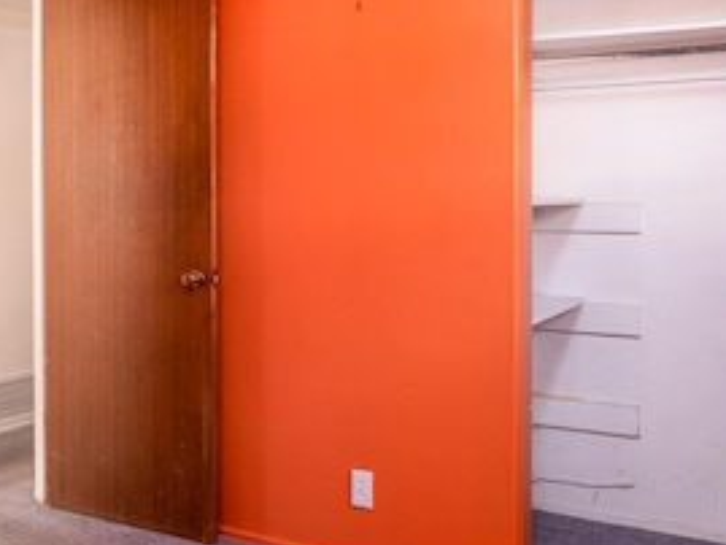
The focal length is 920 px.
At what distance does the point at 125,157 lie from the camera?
338 cm

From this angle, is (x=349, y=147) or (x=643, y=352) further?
(x=643, y=352)

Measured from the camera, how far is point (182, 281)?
3.29 metres

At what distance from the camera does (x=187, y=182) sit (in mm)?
3243

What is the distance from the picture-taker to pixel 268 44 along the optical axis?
321 cm

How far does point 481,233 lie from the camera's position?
290 cm

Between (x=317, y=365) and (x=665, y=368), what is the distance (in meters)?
1.38

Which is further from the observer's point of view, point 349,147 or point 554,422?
point 554,422

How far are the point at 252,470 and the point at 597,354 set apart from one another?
144cm

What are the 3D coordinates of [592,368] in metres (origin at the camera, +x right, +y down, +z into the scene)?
(0.90, 0.37, 3.78)

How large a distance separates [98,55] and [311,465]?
1718mm

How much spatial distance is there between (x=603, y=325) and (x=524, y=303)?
97 centimetres

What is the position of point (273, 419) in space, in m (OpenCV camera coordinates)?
(-0.32, 0.52, 3.31)

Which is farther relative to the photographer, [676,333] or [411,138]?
[676,333]

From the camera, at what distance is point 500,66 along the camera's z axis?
282 centimetres

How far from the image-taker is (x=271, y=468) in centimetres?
333

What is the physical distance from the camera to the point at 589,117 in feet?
12.1

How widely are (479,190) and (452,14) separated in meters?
0.56

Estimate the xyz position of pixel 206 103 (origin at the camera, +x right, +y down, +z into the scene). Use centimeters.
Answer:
(-56, -60, 319)

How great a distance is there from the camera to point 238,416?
337 centimetres

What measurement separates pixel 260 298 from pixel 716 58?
6.19 feet
